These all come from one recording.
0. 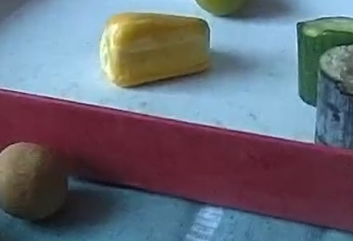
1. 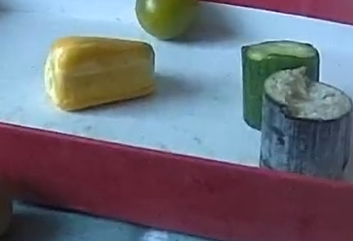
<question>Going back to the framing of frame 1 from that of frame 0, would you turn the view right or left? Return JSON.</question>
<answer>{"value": "right"}</answer>
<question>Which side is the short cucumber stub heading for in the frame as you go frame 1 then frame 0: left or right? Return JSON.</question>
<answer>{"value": "right"}</answer>
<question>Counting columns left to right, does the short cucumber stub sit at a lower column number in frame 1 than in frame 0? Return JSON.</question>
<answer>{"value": "yes"}</answer>
